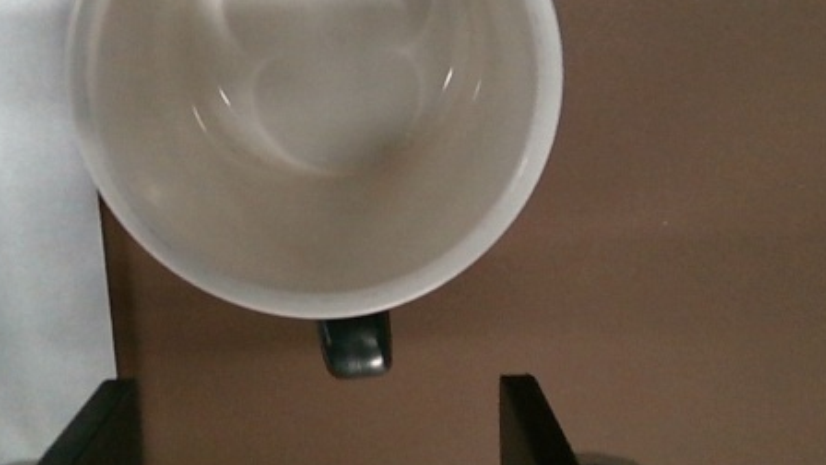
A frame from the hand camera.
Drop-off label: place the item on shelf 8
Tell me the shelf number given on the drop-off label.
The drop-off label gives shelf 8.
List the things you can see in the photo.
I can see a mug with a dark handle, a brown surface, a pale grey area on the left and two dark gripper fingers.
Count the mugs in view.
There is one mug in view.
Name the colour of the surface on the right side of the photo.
The surface on the right side is brown.
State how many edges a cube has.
Twelve edges
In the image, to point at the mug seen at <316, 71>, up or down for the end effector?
up
